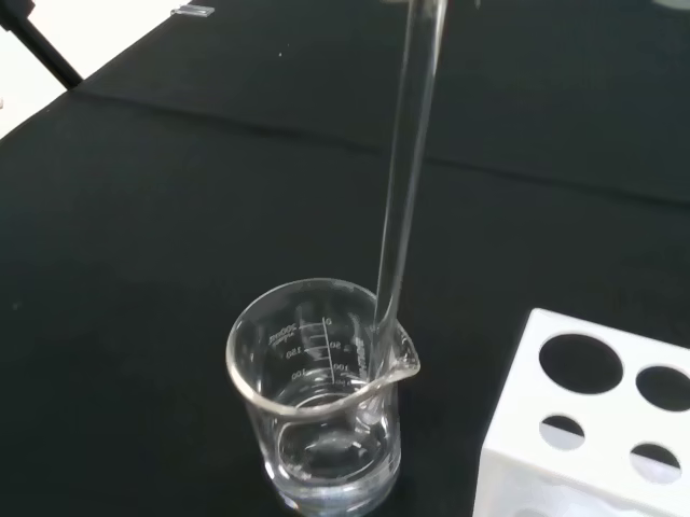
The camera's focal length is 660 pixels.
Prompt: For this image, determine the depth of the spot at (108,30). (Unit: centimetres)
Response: about 70 centimetres

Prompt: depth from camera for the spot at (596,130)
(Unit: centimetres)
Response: about 52 centimetres

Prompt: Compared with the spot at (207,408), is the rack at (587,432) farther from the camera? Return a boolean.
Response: false

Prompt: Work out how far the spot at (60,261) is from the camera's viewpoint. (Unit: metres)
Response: about 0.45 metres

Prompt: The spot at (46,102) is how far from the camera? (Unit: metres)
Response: about 0.63 metres

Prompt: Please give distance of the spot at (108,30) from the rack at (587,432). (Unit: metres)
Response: about 0.65 metres

